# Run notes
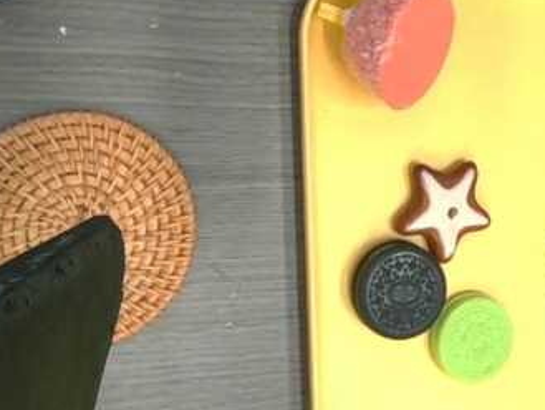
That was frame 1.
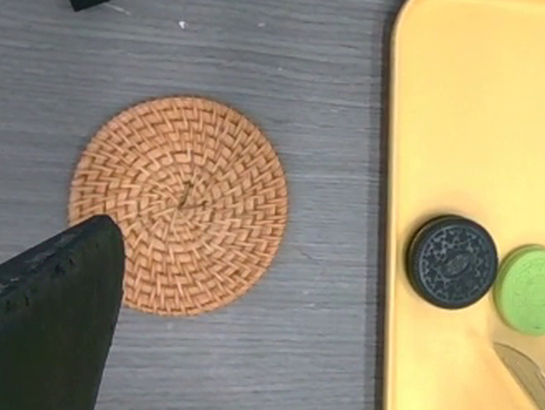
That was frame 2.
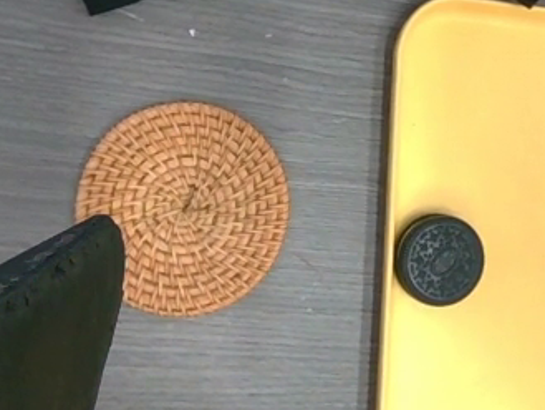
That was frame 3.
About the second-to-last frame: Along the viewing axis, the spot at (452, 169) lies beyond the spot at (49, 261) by 0.23 metres.
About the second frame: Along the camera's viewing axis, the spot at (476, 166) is 0.35 metres out.
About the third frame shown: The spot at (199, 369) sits 0.34 metres from the camera.
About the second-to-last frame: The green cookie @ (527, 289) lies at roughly 0.36 metres from the camera.
